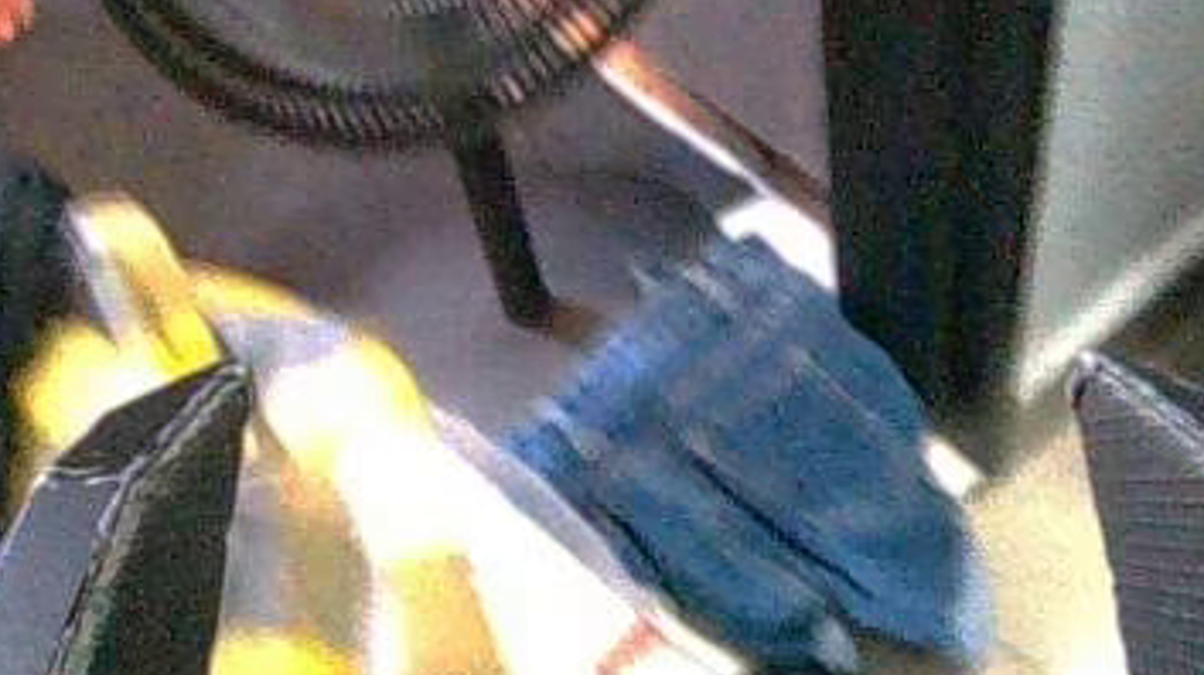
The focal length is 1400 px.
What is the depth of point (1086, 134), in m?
0.727
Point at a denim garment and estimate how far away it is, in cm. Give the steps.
Position in the image: (745, 455)
Endpoints: (619, 324), (978, 664)
Apparent span = sqrt((978 - 619)^2 + (664 - 324)^2) = 494 px
True span: about 31.0 cm
Depth = focal length * true span / apparent span = 1400 * 31.0 / 494 = 87.9 cm
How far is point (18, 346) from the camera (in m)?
0.347
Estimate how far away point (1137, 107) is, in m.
0.748
